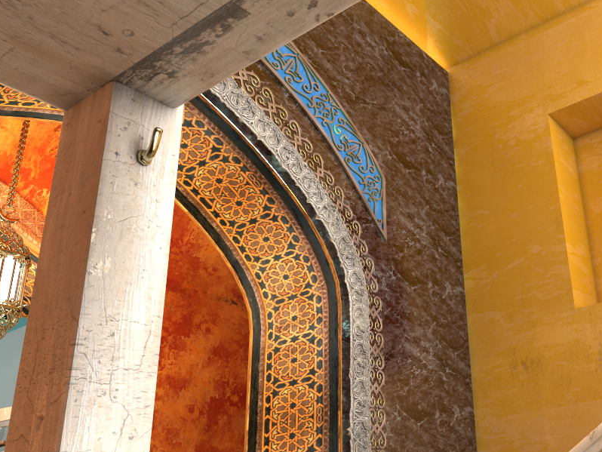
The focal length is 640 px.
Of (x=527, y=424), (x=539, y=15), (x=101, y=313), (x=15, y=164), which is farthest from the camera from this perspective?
(x=539, y=15)

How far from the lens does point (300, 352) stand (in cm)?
582

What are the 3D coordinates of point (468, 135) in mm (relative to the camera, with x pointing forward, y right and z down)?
(7847, 2007, -1142)

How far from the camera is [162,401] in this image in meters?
7.98

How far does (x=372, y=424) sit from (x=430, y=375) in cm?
104

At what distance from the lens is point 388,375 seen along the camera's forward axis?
19.0 feet

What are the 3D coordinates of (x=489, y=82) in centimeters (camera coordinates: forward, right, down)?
(786, 227, -181)

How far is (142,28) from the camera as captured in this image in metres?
1.81

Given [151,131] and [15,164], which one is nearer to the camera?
[151,131]

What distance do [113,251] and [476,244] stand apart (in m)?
5.93

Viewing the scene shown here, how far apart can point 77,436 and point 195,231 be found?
7.11 m

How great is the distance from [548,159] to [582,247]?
42.5 inches

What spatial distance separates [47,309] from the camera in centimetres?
186

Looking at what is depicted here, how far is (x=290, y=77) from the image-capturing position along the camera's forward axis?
6060 mm

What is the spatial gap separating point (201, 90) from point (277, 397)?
14.0 feet

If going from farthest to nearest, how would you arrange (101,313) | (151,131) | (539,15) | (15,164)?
(539,15), (15,164), (151,131), (101,313)

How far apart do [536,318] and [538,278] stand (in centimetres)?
45

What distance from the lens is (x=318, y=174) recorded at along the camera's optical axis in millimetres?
5934

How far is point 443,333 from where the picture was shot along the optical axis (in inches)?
261

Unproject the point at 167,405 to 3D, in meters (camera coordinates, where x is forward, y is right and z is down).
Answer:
(8.00, -1.44, 2.06)

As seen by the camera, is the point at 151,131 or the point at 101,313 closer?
the point at 101,313

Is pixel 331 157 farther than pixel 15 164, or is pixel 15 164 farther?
pixel 15 164

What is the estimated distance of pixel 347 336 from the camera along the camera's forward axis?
5.57m
